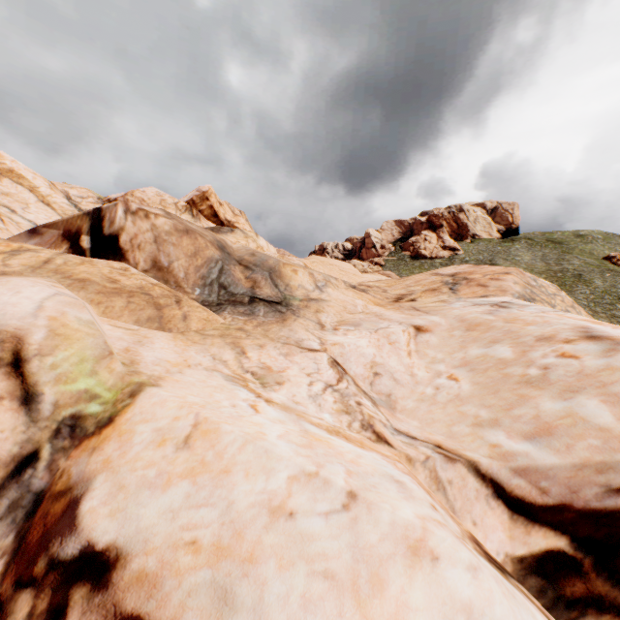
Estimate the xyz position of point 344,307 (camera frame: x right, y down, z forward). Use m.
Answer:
(1.39, -0.10, 12.49)

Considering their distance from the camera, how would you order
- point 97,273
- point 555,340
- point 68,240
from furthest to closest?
1. point 68,240
2. point 97,273
3. point 555,340

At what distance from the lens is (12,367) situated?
431cm

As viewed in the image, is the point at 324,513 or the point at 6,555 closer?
the point at 324,513

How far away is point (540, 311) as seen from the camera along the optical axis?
9859 millimetres

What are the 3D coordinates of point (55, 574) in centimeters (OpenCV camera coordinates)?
(-248, 259, 303)

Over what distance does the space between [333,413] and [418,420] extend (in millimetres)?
2280

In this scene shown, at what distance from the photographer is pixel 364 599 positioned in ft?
8.07

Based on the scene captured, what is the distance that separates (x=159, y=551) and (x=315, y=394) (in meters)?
3.90

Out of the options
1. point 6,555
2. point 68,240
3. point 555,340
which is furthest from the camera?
point 68,240

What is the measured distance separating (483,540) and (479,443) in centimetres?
167

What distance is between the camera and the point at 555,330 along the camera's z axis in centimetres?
820

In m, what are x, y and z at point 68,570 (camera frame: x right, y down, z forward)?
(-2.37, 2.55, 3.04)

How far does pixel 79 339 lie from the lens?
5160 millimetres

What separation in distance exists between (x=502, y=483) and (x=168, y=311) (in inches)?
341

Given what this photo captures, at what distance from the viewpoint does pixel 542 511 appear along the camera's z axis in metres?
4.99

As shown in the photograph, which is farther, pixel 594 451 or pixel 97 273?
pixel 97 273

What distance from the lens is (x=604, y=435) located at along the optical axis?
5277 millimetres

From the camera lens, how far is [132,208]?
10.1 meters

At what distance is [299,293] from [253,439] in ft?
29.6

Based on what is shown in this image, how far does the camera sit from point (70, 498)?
3.67 metres

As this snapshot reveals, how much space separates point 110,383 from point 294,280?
8.60 m

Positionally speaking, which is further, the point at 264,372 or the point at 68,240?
the point at 68,240
